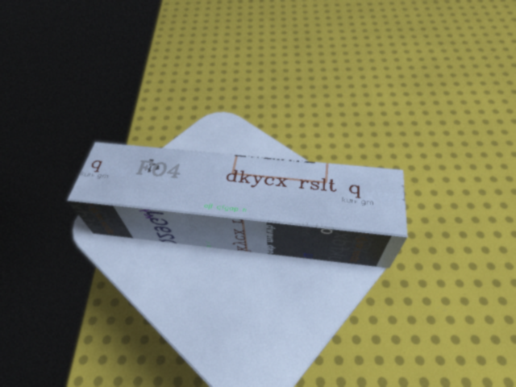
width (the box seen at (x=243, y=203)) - 5.4 cm
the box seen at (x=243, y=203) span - 17.5 cm
